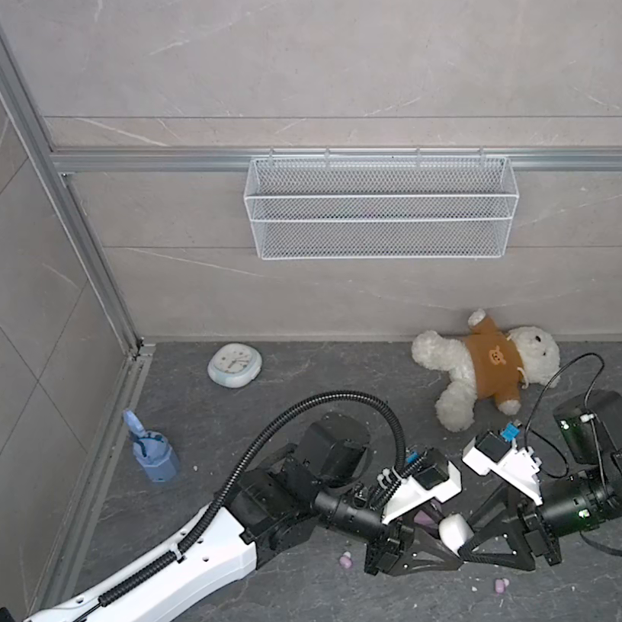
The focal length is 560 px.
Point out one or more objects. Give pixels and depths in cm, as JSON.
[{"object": "white wire mesh basket", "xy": [293, 206], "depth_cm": 91.5}]
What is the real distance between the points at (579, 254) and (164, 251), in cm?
82.5
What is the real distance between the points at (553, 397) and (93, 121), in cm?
96.8
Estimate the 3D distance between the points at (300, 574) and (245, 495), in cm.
41.8
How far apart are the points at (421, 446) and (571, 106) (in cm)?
66.1
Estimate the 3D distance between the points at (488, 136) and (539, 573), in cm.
72.4
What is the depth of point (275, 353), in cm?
121.3
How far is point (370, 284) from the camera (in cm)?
117.1
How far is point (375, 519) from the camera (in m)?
0.60
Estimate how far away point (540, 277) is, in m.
1.14
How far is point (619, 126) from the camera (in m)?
0.91
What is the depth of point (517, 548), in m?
0.58
